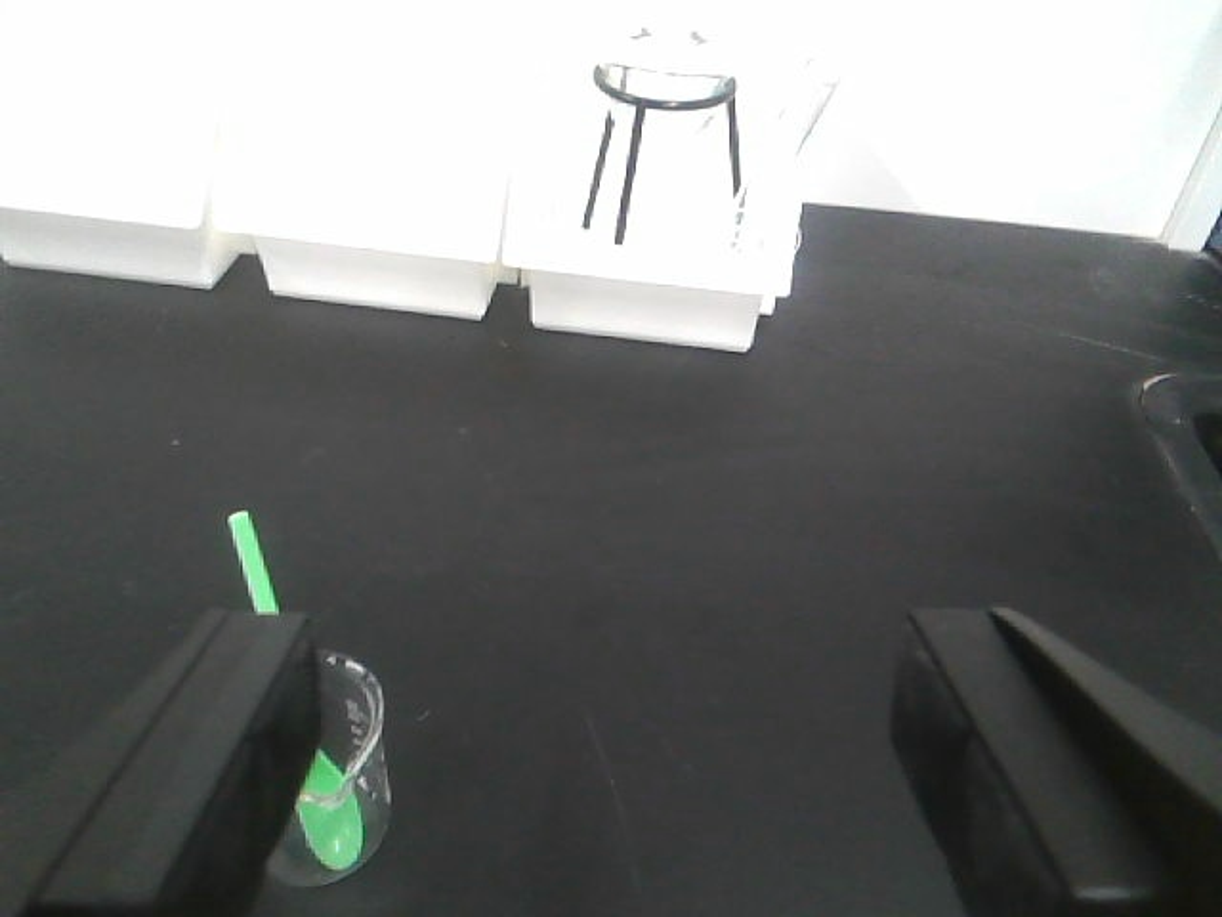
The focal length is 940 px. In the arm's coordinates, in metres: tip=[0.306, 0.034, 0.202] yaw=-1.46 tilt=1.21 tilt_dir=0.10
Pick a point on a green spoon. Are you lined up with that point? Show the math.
Green spoon: at (333, 830)
Where the gripper would land if it went straight down: below the image
Gap right in the image ≈ -0.081 m
Gap up in the image ≈ 0.076 m
Image right, in the arm's axes = (cos(yaw), sin(yaw)) = (cos(-1.46), sin(-1.46)) = (0.111, -0.994)
Image up, in the arm's axes = (-sin(yaw), cos(yaw)) = (0.994, 0.111)
Move = gap right * image right + gap up * image up = -0.081 * (0.111, -0.994) + 0.076 * (0.994, 0.111) = (0.067, 0.089) m
New position = tip + move = (0.306, 0.034) + (0.067, 0.089) = (0.373, 0.123) m
Length of the move = sqrt(0.067^2 + 0.089^2) = 0.111 m
Lined up (within 0.02 m)? 0.111 >= 0.02, so no
